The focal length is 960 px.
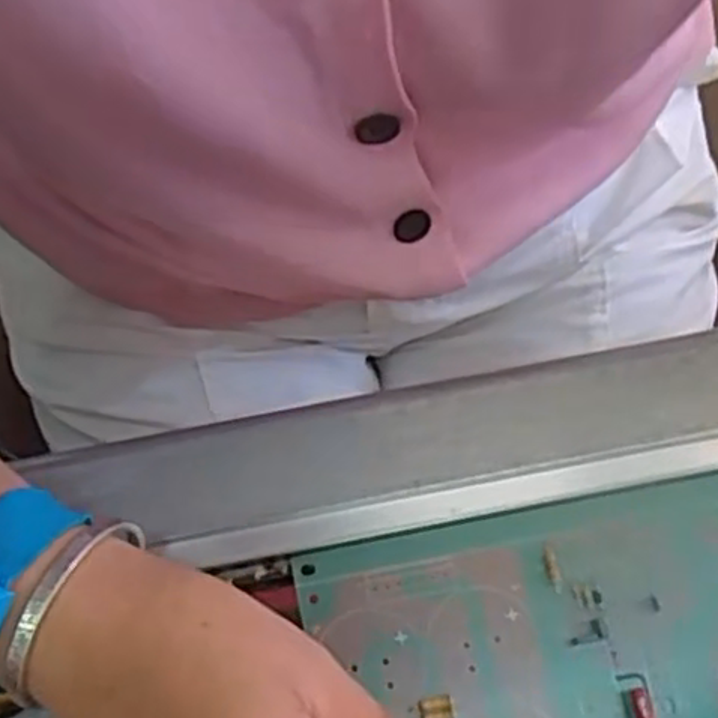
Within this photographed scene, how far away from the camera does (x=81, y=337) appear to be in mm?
496

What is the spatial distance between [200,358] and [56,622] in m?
0.248

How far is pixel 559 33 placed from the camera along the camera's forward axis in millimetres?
290

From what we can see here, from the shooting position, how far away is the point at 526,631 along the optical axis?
0.301 meters

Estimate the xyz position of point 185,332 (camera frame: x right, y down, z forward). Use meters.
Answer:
(-0.086, -0.011, 0.478)

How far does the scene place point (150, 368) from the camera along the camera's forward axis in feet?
1.555

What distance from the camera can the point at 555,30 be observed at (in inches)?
11.40

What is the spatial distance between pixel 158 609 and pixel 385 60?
174 mm

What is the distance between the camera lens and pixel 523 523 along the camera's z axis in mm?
315

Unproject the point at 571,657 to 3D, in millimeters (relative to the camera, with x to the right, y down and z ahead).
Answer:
(68, 96, 298)

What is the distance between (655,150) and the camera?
475 millimetres

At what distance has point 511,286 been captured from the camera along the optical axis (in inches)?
18.36

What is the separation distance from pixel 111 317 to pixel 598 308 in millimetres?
246

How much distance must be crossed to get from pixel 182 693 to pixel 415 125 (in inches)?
7.88

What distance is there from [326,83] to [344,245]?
81 mm

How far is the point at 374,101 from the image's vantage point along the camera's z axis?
1.047 feet

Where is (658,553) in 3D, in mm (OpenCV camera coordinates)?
(98, 65, 312)
